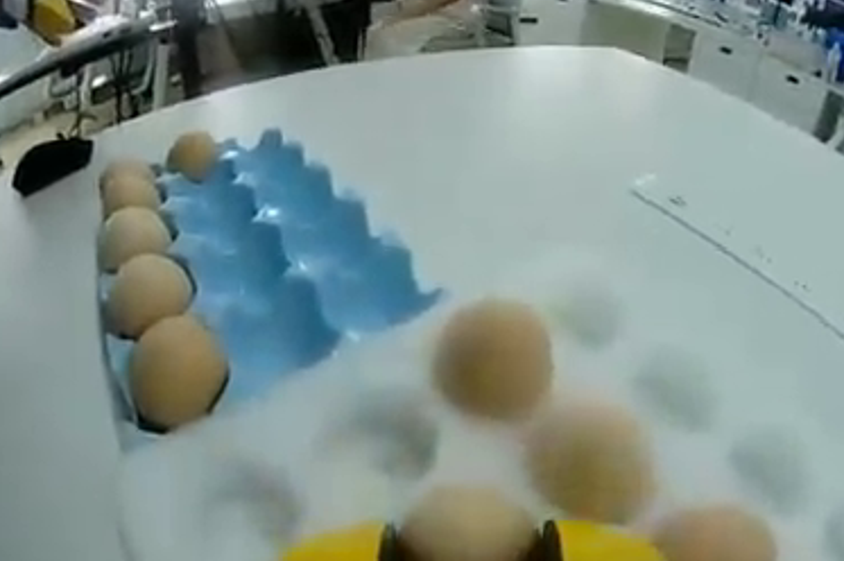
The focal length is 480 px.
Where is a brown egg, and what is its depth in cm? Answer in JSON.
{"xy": [492, 354], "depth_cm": 15.8}
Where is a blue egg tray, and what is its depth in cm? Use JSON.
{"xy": [290, 272], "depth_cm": 19.6}
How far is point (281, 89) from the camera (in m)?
0.504
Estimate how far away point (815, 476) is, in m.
0.145
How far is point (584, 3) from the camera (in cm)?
250.3
